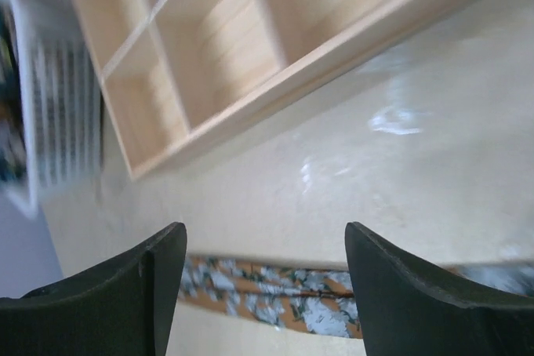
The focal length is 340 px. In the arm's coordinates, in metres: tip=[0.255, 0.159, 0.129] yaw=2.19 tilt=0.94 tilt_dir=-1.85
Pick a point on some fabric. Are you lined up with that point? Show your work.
Fabric: pixel (293, 298)
Spot straight below the gripper: (379, 186)
Offset right in the picture ≈ -0.065 m
Offset up in the picture ≈ -0.106 m
Picture right, in the arm's axes = (cos(yaw), sin(yaw)) = (cos(2.19), sin(2.19)) = (-0.580, 0.814)
Picture up, in the arm's axes = (-sin(yaw), cos(yaw)) = (-0.814, -0.580)
Move = offset right × picture right + offset up × picture up = -0.065 × (-0.580, 0.814) + (-0.106) × (-0.814, -0.580) = (0.124, 0.009) m
Goal = tip + move = (0.255, 0.159) + (0.124, 0.009) = (0.379, 0.168) m
Distance to move = √(0.124² + 0.009²) = 0.124 m
Lined up (within 0.02 m)? 0.124 ≥ 0.02, so no
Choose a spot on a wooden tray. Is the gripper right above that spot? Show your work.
Wooden tray: pixel (205, 63)
Spot straight below the gripper: (379, 186)
Offset right in the picture ≈ -0.168 m
Offset up in the picture ≈ 0.097 m
Picture right, in the arm's axes = (cos(yaw), sin(yaw)) = (cos(2.19), sin(2.19)) = (-0.580, 0.814)
Picture up, in the arm's axes = (-sin(yaw), cos(yaw)) = (-0.814, -0.580)
Move = offset right × picture right + offset up × picture up = -0.168 × (-0.580, 0.814) + 0.097 × (-0.814, -0.580) = (0.018, -0.193) m
Goal = tip + move = (0.255, 0.159) + (0.018, -0.193) = (0.273, -0.034) m
Distance to move = √(0.018² + (-0.193)²) = 0.194 m
Lined up (within 0.02 m)? 0.194 ≥ 0.02, so no
